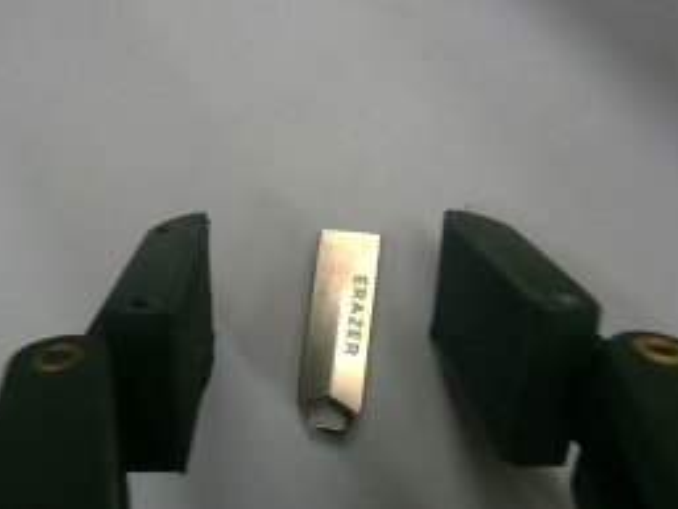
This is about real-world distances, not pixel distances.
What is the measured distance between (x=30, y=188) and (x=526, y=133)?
0.356ft

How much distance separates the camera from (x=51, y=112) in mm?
132

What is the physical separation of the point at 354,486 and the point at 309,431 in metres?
0.012

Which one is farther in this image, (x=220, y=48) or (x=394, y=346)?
(x=220, y=48)

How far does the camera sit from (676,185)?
0.366 ft

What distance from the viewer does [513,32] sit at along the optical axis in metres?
0.125

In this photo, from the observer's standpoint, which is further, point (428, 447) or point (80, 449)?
point (428, 447)

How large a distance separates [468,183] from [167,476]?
0.264 ft

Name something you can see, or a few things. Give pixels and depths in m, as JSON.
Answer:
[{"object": "small metal USB stick", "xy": [339, 336], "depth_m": 0.107}]

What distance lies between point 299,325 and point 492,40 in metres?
0.072

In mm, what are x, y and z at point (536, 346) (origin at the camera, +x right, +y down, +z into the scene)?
(24, 12, 74)

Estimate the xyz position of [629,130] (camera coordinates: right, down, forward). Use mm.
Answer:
(55, -24, 116)

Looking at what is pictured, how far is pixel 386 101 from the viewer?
12.3cm

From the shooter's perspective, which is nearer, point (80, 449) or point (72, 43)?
point (80, 449)

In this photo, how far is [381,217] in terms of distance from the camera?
11.5 cm

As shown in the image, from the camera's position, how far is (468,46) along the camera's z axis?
0.410 ft

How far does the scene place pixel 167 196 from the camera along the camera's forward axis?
0.399ft

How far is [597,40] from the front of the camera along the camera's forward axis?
122mm
